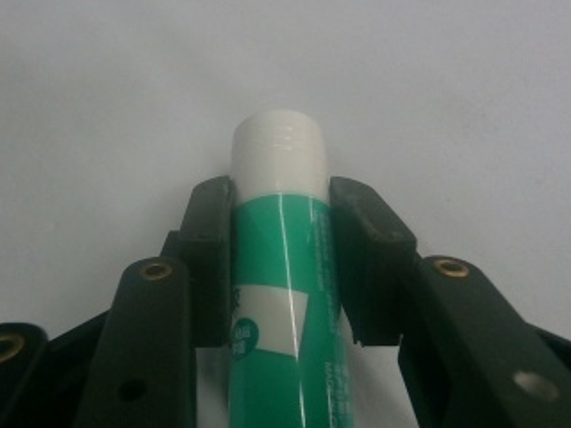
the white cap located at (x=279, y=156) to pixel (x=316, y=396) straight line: 48 millimeters
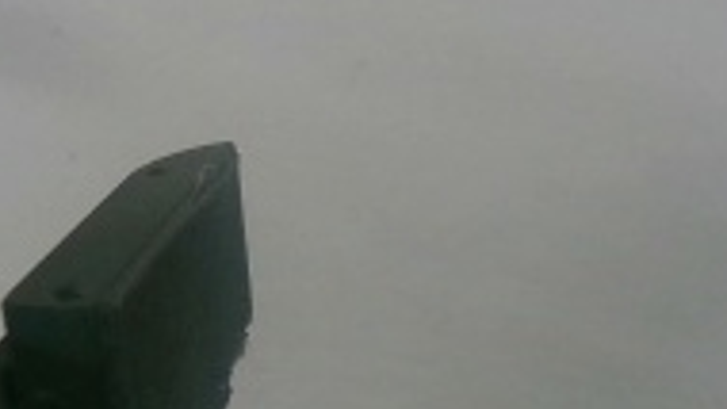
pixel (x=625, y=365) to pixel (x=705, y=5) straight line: 96 millimeters
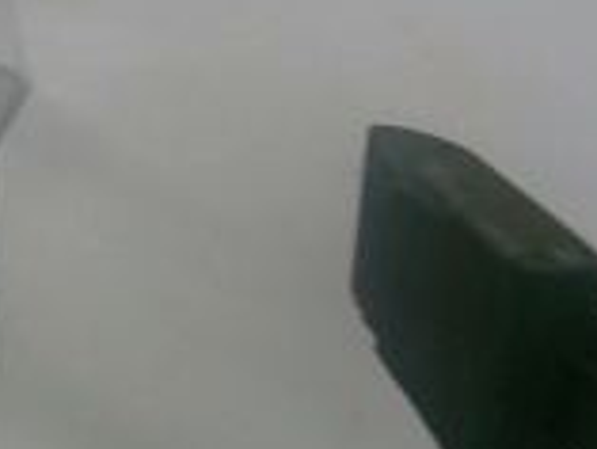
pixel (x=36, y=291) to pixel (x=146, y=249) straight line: 26 millimeters
